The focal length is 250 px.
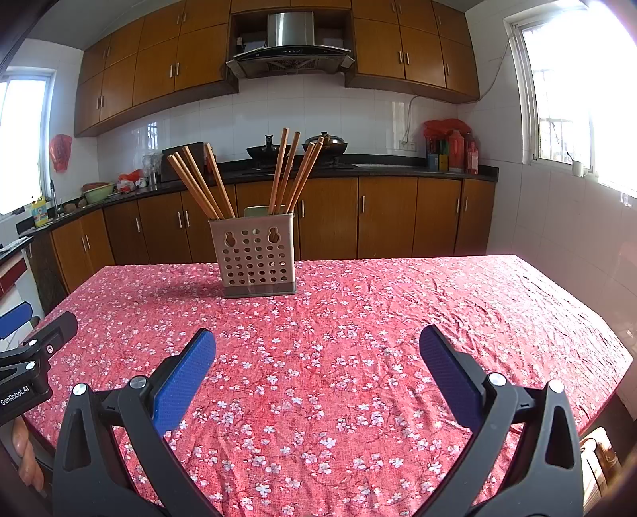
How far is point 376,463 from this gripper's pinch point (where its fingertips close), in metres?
0.154

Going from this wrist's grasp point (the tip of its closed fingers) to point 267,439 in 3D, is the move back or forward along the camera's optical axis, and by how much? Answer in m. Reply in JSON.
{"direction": "forward", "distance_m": 0.051}

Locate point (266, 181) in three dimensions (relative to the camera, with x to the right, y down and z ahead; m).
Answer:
(-0.312, -0.469, 1.420)

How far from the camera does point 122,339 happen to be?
0.283 m

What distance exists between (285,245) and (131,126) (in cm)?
245.4

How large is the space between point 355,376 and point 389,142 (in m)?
2.083

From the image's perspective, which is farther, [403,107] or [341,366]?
[403,107]

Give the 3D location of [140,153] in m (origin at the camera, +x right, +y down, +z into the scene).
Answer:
(-1.667, -0.983, 1.705)

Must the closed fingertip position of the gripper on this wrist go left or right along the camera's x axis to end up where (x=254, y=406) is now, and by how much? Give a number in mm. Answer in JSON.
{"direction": "left", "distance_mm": 67}

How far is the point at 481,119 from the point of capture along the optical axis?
150.4cm

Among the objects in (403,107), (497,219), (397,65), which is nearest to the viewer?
(397,65)

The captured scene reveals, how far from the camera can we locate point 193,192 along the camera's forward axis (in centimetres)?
31.6

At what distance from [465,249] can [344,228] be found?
1.025 meters

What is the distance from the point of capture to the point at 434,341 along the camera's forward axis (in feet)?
0.306

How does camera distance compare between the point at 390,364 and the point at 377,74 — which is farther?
the point at 377,74

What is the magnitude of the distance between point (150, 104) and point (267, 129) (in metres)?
1.043

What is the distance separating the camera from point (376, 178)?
147.2 cm

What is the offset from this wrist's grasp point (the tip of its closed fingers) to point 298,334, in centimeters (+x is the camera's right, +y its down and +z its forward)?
(-2.8, 6.8, 19.7)

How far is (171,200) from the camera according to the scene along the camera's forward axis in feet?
4.549

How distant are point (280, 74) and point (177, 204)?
1310 mm

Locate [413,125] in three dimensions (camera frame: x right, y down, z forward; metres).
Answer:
(0.850, -1.184, 1.849)

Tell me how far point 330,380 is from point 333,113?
202.8cm

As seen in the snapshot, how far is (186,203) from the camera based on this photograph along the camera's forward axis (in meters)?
1.408

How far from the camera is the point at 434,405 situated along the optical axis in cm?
20.5

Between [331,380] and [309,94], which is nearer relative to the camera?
[331,380]

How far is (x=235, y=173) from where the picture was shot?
5.142 feet

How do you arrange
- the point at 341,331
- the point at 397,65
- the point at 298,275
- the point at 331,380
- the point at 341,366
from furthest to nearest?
the point at 397,65, the point at 298,275, the point at 341,331, the point at 341,366, the point at 331,380
